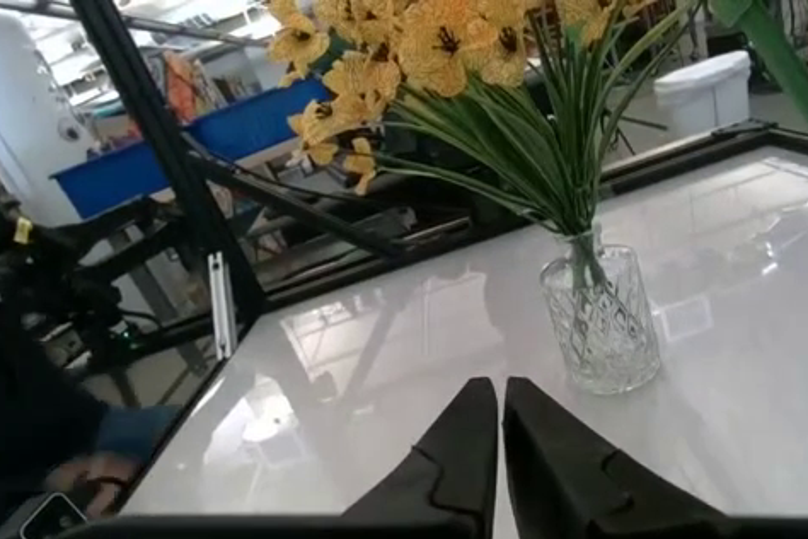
The real-world width of the vase near 590,280 is close to 6 cm.
The depth at the vase near 590,280 is 34 cm.
